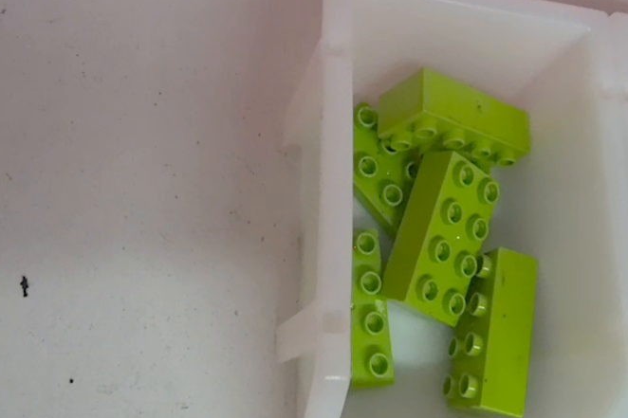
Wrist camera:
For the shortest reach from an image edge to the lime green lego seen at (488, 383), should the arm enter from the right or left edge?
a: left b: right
b
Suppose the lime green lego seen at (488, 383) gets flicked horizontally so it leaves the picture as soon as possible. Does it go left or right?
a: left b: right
b
